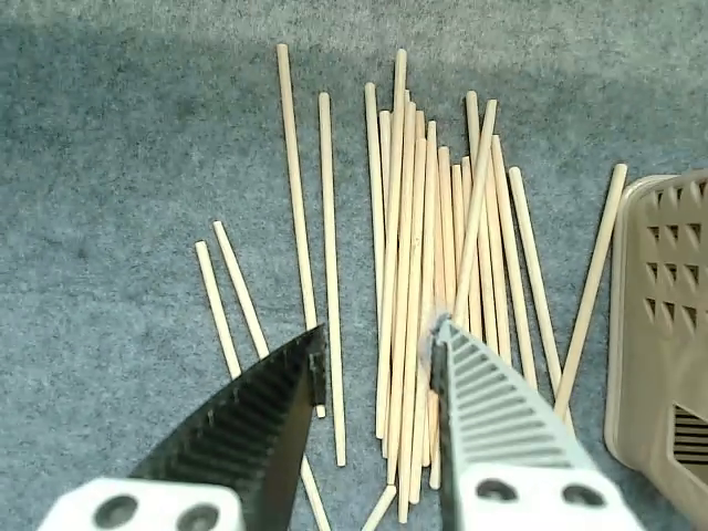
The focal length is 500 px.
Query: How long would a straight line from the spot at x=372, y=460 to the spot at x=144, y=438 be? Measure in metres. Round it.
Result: 0.12 m
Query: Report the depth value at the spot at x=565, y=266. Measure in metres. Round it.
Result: 0.25 m
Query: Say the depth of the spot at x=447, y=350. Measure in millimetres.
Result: 120 mm
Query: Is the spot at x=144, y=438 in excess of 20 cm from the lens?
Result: Yes
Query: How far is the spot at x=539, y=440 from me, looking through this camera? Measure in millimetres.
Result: 87 mm
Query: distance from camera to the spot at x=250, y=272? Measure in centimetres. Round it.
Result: 26 cm
